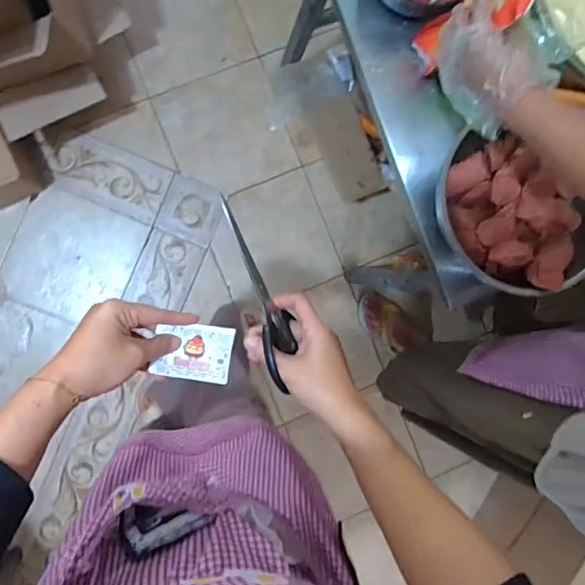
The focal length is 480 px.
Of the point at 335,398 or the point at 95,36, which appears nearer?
the point at 335,398

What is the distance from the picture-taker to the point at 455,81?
1.842 feet

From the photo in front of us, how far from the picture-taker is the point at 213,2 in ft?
4.020

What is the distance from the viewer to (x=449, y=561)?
375 millimetres

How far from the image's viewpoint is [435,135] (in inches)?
29.09

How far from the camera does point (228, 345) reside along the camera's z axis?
47.5 centimetres

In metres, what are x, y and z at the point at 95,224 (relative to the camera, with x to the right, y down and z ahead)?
(-0.499, -0.172, 1.173)

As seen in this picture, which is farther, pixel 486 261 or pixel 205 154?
pixel 205 154

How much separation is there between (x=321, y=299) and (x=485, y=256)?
2.174ft

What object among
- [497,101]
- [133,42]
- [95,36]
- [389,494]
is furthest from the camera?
[133,42]

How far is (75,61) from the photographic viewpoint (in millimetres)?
999

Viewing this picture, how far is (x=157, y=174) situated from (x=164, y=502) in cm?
92.8

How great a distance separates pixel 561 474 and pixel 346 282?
787mm

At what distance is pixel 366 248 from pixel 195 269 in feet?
1.482

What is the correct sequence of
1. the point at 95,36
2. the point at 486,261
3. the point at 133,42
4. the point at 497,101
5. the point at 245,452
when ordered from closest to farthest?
the point at 497,101 < the point at 245,452 < the point at 486,261 < the point at 95,36 < the point at 133,42

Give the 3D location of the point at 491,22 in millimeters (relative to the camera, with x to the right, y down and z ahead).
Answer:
(211, -290, 528)

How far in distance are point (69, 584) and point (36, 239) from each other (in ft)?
3.138

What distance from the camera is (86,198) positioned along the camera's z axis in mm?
1166

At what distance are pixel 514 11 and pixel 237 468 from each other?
1.970 feet

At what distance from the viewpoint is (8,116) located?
37.76 inches

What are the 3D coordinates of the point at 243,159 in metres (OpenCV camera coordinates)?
(-0.130, -0.352, 1.252)

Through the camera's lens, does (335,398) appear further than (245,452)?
No

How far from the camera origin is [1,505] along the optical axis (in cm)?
31.6
